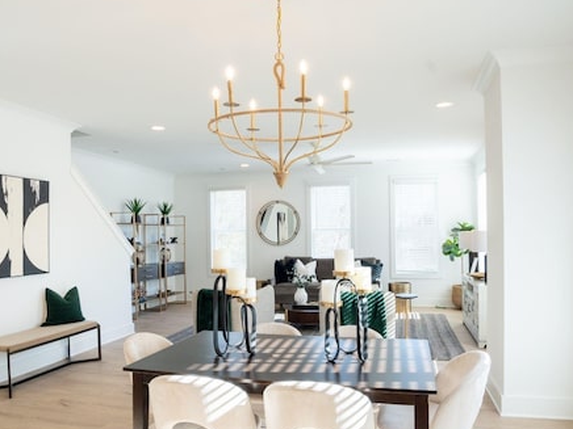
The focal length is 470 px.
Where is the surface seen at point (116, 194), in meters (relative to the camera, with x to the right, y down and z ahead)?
(-2.87, -0.32, 8.04)

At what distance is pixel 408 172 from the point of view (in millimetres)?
8806

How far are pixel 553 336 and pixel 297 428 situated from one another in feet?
7.97

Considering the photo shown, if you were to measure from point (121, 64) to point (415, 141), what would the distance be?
4366 mm

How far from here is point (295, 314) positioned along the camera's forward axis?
21.4ft

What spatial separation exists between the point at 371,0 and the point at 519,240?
2.03 metres

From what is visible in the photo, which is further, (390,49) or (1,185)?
(1,185)

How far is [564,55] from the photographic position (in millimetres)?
3433

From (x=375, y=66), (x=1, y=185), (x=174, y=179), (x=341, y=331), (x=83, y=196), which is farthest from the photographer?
(x=174, y=179)

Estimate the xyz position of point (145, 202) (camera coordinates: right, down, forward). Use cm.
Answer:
(-265, -21, 891)

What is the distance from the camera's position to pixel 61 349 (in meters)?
5.22

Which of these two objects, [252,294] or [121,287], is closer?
[252,294]

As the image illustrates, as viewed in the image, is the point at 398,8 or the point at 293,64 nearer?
the point at 398,8

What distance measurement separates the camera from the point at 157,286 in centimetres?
905

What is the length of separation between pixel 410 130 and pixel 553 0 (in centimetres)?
331

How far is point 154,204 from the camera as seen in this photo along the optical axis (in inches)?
364

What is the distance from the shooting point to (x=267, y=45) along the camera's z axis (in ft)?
10.9

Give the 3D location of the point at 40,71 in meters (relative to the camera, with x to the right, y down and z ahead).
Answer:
(-1.93, -1.12, 3.78)

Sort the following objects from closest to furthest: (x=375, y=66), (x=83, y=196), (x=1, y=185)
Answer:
(x=375, y=66) → (x=1, y=185) → (x=83, y=196)

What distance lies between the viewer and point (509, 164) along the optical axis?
350 centimetres

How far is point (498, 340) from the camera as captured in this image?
3.63 m

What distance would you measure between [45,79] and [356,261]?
539 centimetres

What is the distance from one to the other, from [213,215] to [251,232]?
0.92m
